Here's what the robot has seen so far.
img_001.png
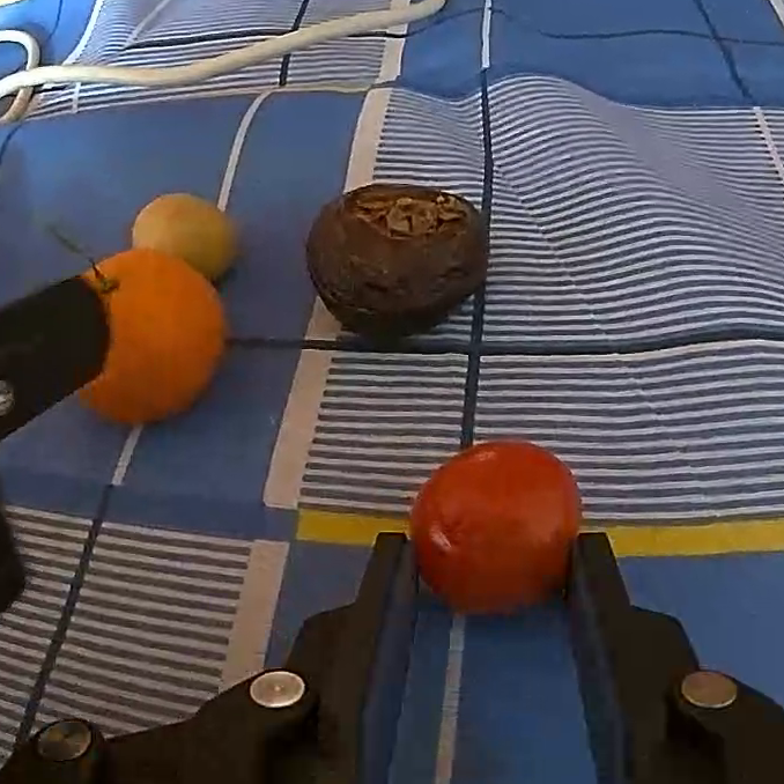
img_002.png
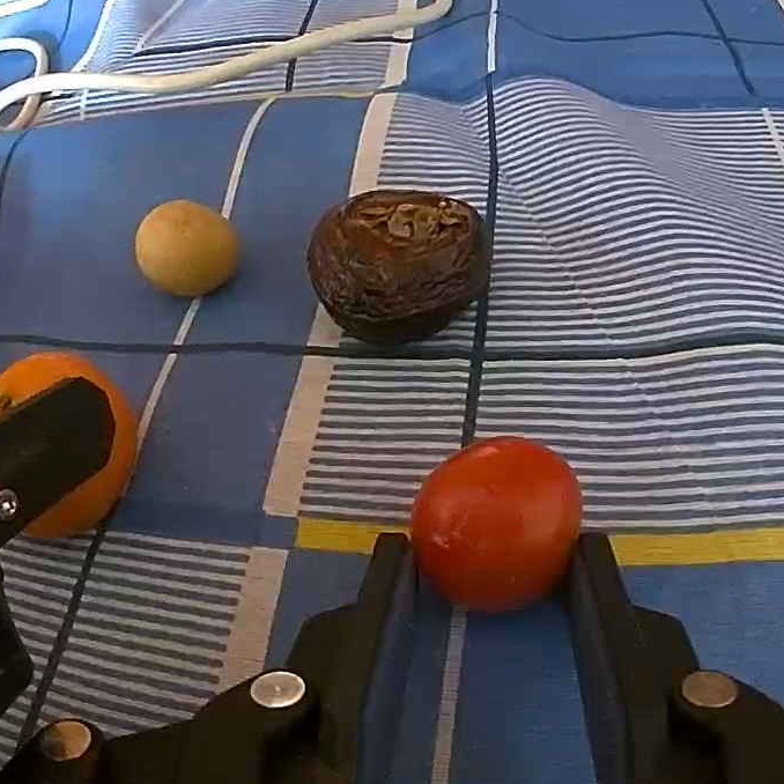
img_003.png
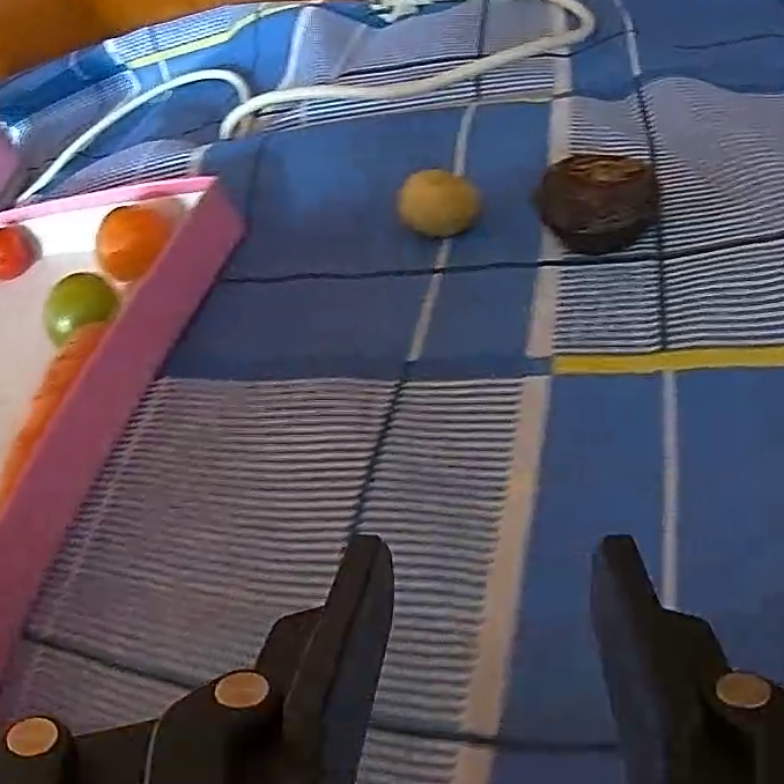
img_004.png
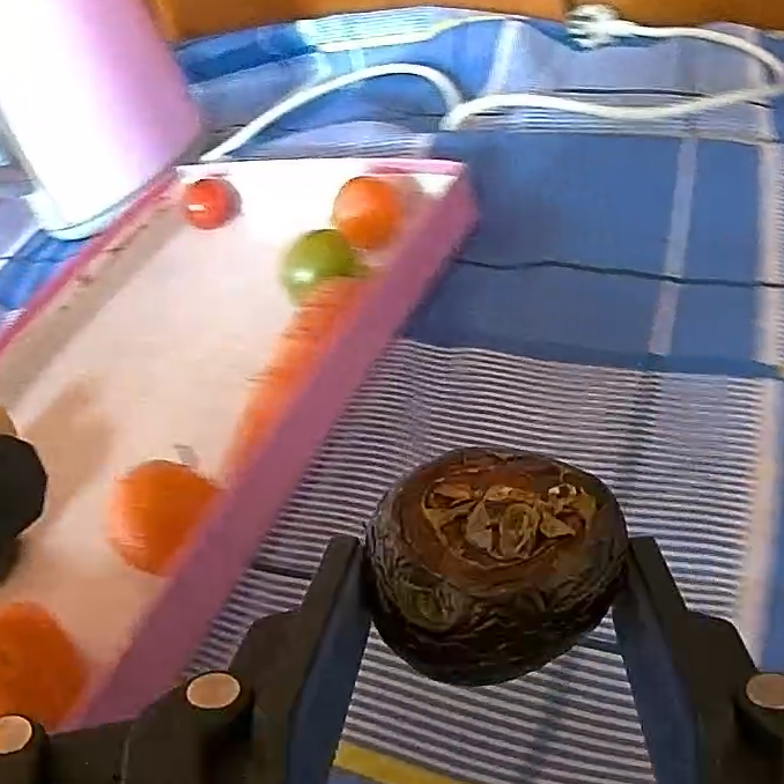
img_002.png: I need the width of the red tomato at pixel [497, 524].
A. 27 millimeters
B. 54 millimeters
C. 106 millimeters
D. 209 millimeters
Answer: A. 27 millimeters
